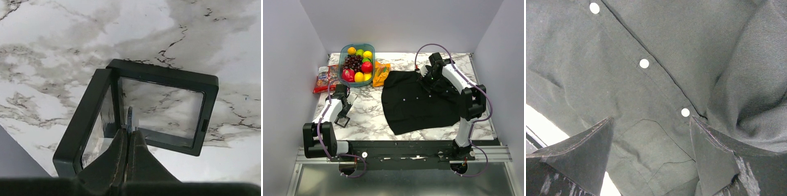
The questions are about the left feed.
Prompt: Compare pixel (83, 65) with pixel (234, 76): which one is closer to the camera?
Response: Pixel (234, 76)

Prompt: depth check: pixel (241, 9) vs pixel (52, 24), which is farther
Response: Pixel (52, 24)

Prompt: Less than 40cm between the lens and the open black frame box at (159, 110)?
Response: Yes

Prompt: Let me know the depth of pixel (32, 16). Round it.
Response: 16cm

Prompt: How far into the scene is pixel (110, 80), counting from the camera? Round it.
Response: 15cm

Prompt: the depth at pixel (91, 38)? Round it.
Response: 16cm

